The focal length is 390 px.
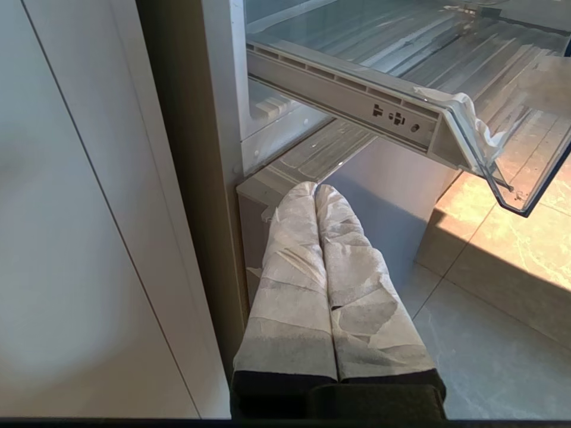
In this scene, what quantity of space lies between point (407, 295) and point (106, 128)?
3.718 feet

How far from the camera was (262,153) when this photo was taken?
413 mm

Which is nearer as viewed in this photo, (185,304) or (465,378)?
(185,304)

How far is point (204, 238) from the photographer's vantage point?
467 millimetres

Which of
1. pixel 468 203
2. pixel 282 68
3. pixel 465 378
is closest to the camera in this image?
pixel 282 68

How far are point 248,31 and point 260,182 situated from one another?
0.15 metres

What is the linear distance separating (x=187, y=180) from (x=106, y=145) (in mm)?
132

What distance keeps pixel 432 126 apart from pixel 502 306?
1140mm

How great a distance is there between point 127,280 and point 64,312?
0.196 feet

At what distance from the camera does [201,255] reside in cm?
50.0

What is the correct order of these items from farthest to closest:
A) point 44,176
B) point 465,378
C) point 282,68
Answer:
point 465,378, point 282,68, point 44,176

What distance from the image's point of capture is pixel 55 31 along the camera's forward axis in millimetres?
224

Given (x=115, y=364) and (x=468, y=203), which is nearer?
(x=115, y=364)

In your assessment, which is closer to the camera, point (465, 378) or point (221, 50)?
point (221, 50)

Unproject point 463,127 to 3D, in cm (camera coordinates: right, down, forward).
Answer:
(12.7, -6.3, 28.5)

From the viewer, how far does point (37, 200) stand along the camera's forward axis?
26.5cm

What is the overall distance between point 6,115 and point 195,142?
16.2cm

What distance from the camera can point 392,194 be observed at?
631 mm

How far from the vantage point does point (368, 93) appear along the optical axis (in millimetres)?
315

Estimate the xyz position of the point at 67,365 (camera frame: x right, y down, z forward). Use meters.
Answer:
(-0.208, 0.144, 0.364)

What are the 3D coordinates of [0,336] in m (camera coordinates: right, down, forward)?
(-0.218, 0.093, 0.293)

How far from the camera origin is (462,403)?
1.01 m

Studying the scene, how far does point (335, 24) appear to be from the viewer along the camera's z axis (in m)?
0.51
